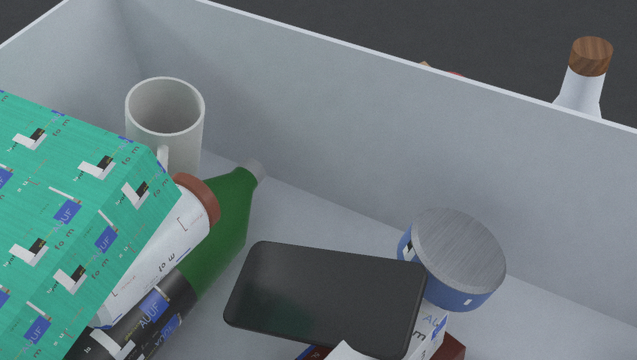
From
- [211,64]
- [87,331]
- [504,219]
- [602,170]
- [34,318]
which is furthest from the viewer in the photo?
[211,64]

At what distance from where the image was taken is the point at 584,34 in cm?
227.9

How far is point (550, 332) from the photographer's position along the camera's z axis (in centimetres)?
61.4

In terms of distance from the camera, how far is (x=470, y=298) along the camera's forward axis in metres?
0.520

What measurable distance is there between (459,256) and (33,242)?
0.310 metres

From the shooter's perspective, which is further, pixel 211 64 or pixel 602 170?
pixel 211 64

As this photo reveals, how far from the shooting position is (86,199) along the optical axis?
456 millimetres

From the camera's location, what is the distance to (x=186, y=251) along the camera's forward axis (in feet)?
1.857

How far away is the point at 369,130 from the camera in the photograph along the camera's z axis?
62.5 centimetres

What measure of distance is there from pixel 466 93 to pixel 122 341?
0.344 m

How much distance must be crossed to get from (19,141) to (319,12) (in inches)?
81.74

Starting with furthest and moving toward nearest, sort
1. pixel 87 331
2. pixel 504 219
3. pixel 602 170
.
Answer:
pixel 504 219, pixel 87 331, pixel 602 170

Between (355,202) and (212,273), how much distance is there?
0.174 meters

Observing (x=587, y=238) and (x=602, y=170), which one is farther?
(x=587, y=238)

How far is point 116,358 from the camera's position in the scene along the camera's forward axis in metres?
0.553

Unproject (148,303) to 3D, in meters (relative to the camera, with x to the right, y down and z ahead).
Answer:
(-0.145, 0.105, 0.578)

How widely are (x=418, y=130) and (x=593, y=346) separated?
248mm

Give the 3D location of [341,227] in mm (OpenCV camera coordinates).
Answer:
(24, 50, 713)

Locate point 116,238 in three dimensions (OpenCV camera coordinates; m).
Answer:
(-0.140, 0.041, 0.471)

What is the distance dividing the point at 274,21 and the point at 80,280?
0.280 m

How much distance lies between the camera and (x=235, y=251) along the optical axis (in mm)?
655

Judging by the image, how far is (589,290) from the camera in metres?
0.612
